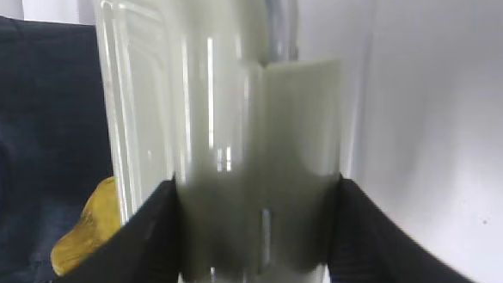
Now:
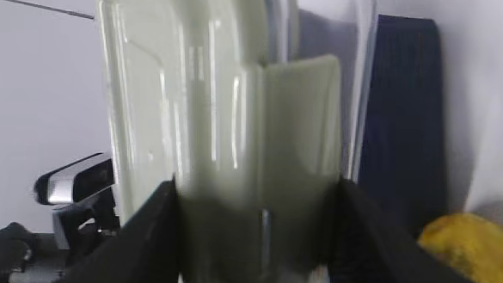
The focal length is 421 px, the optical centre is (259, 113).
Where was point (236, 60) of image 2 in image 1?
moved
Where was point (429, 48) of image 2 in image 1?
[73, 36]
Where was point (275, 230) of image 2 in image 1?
moved
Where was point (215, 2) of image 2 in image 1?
moved
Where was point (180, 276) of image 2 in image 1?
on the gripper
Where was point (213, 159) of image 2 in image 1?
moved
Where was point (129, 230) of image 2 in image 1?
on the gripper
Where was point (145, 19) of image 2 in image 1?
moved
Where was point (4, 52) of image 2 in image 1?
out of view
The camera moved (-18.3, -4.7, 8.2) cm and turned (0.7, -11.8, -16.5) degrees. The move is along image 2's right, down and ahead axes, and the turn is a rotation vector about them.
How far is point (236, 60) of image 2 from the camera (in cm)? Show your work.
In image 1: it moved, so can't triangulate
Estimated depth: about 8.3 cm
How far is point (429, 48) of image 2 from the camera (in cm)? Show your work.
In image 1: (73, 36)
Lens distortion: small
Without the rotation = (73, 36) rotated by (-0.7, 11.8, 16.5) degrees = (195, 11)
Shift in x = 195 - 429 = -234 px
Pixels from centre = 195 - 259 = -64 px
Depth = (focal length * move right - pixels from centre * move ahead) / shift = (421 * (-18.3) - (-64) * 8.2) / (-234) = (-7704.3 - (-524.8)) / (-234) = -7179.5 / (-234) = 30.7 cm
